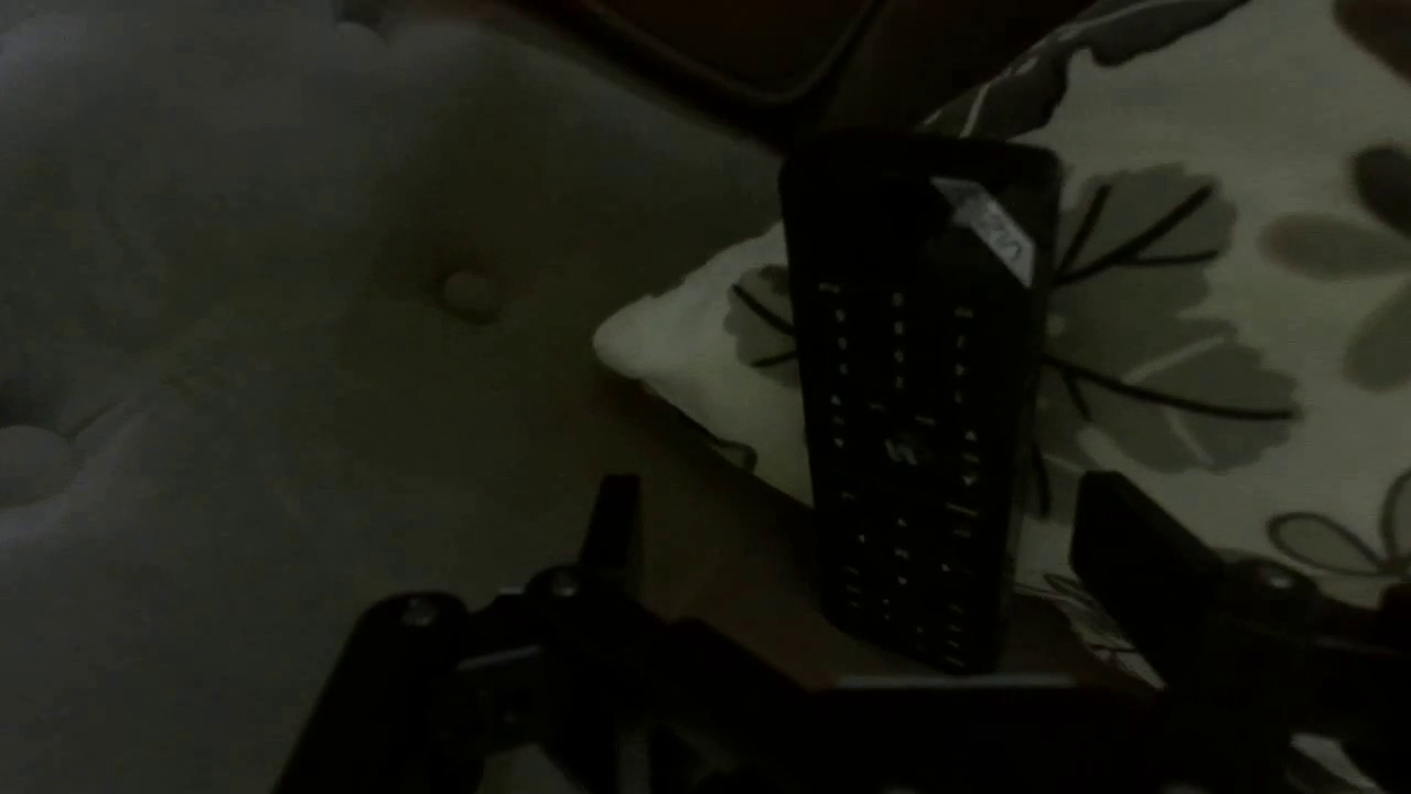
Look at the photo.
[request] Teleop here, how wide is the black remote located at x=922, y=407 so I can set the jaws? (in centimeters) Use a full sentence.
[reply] The black remote located at x=922, y=407 is approximately 5.5 centimeters in width.
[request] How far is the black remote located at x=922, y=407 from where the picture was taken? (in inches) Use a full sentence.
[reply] In this image, the depth of the black remote located at x=922, y=407 is roughly 7.5 inches.
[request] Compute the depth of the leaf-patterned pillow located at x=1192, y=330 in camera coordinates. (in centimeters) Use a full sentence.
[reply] Seen from the camera, the leaf-patterned pillow located at x=1192, y=330 lies at a depth of 18.0 centimeters.
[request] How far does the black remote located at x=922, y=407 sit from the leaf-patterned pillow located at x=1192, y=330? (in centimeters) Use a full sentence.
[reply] distance from the leaf-patterned pillow located at x=1192, y=330 to the black remote located at x=922, y=407 is roughly 6.1 centimeters
